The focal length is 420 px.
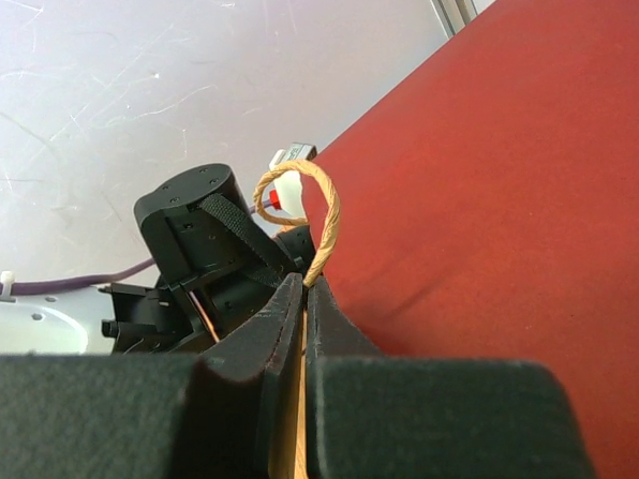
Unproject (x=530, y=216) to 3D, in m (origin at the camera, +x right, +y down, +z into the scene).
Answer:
(0.092, -0.010, 0.179)

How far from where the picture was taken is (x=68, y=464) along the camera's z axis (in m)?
0.029

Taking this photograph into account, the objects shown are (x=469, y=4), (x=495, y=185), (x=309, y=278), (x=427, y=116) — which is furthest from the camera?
(x=469, y=4)

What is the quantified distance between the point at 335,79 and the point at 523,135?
0.351m

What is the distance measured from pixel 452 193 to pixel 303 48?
0.349 meters

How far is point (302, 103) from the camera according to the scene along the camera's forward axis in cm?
51.7

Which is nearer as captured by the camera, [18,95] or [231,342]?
[231,342]

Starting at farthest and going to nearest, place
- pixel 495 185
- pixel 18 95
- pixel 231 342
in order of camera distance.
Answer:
pixel 18 95 → pixel 495 185 → pixel 231 342

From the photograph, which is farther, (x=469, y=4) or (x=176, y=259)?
(x=469, y=4)

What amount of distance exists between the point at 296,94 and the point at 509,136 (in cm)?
34.6

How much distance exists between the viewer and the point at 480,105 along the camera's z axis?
0.779 ft

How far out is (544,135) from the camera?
0.655ft

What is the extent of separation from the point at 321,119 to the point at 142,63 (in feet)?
0.710

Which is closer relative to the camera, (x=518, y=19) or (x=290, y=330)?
(x=290, y=330)

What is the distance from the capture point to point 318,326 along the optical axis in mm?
96

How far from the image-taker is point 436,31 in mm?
527

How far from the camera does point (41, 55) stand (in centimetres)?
40.5

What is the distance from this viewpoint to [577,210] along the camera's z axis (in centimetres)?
16.8

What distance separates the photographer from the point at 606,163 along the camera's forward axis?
0.568 ft

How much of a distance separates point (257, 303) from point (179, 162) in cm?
28.3

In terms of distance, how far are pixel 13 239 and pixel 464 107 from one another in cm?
51.1

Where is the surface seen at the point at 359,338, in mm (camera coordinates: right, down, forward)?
(9, 21, 90)

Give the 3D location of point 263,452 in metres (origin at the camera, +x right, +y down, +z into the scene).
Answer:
(-0.008, 0.031, 0.062)
